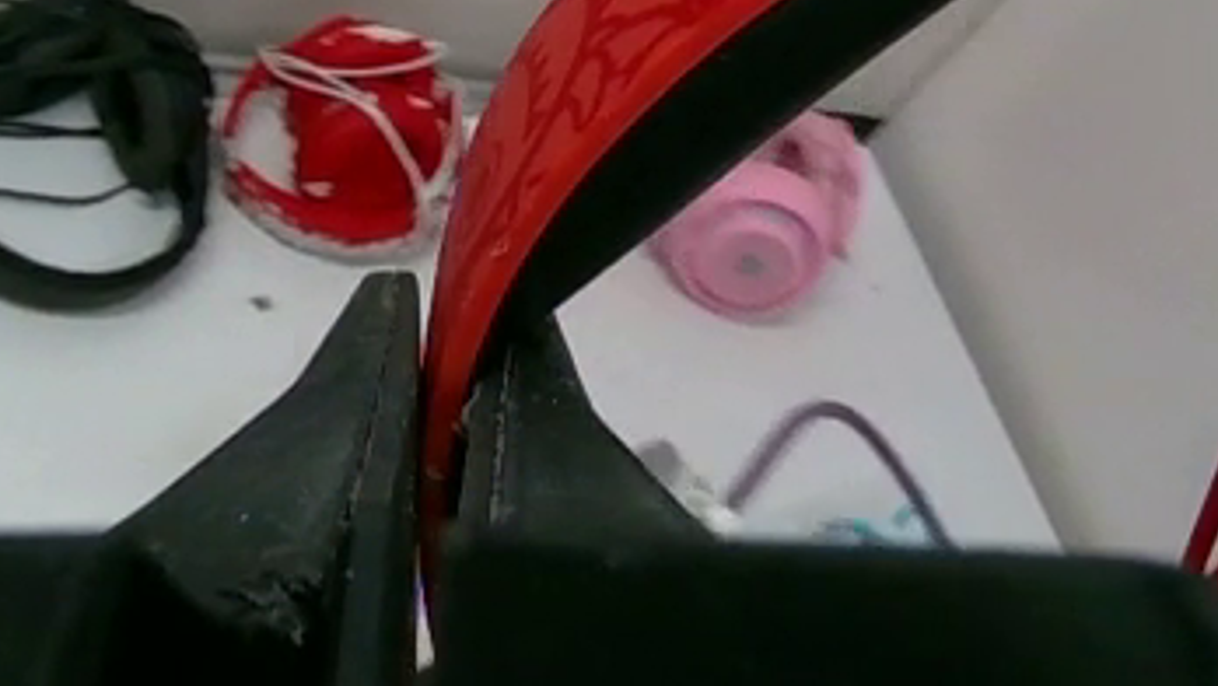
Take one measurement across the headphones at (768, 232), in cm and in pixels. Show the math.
True size: about 14.8 cm
Edge pixels: (695, 295), (862, 152)
Apparent size = sqrt((862 - 695)^2 + (295 - 152)^2) = 220 px
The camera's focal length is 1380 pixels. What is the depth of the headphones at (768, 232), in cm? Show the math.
Depth = focal length * true size / apparent size = 1380 * 14.8 / 220 = 92.8 cm
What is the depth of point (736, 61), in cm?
10.3
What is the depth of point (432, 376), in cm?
11.7
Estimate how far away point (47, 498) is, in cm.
64.5
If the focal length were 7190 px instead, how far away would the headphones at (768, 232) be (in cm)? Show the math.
Depth = focal length * true size / apparent size = 7190 * 14.8 / 220 = 483.7 cm
